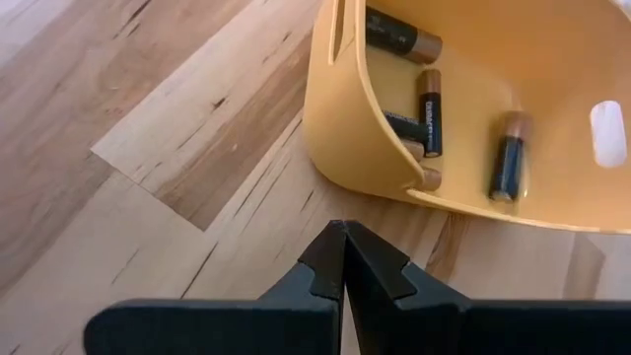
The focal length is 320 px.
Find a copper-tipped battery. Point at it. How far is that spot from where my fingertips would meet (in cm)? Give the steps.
Where the fingertips would meet: pixel (347, 236), depth ≈ 11.0 cm
Copper-tipped battery: pixel (392, 35), depth ≈ 14.9 cm
Forward = object depth - fingertip depth = 14.9 - 11.0 = 3.9 cm
Right of the fingertips ≈ 2.5 cm
Down from the fingertips ≈ -8.7 cm
Distance = √(forward² + right² + down²) = √(3.9² + 2.5² + (-8.7)²) = 9.9 cm
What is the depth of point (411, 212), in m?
0.149
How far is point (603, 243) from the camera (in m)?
0.213
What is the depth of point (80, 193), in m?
0.097
